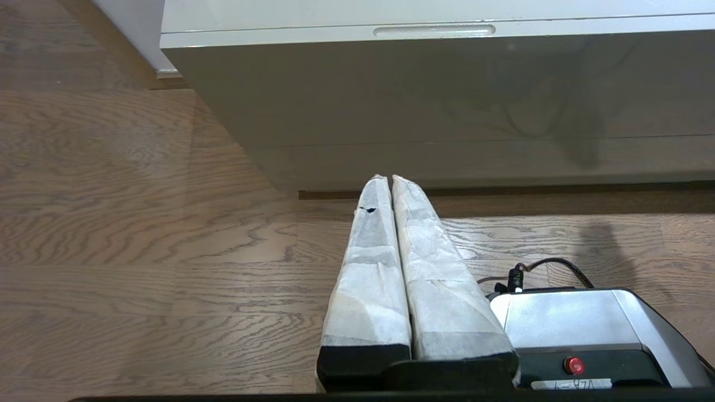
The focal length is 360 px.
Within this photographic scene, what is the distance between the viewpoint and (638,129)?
563mm

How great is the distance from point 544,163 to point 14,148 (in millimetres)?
1384

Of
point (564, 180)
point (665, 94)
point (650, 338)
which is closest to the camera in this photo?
point (665, 94)

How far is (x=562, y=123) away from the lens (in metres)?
0.542

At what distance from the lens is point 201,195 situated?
0.962 m

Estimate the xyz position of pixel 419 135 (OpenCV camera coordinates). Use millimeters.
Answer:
(95, -114, 575)

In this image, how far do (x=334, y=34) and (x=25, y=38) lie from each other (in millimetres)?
1321

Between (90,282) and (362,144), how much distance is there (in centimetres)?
81.1

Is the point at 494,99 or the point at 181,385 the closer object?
the point at 494,99

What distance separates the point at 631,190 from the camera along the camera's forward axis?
3.027 ft

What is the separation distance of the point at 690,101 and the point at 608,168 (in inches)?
10.34

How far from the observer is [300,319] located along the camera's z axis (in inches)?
34.27

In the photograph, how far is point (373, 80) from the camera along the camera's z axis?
1.407ft

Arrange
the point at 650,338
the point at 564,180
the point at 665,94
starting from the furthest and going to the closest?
the point at 564,180
the point at 650,338
the point at 665,94

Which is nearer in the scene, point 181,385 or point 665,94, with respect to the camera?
point 665,94

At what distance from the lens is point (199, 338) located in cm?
86.5

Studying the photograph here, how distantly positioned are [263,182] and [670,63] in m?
0.830

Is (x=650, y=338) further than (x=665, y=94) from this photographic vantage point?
Yes

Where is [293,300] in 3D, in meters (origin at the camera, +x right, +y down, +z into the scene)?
(-0.161, 0.228, 0.883)

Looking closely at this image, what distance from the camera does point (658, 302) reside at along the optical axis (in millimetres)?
846

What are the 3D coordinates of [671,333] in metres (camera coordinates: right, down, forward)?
(0.528, 0.214, 0.611)

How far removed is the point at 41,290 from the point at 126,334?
0.272 m

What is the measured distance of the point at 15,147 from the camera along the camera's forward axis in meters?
1.022
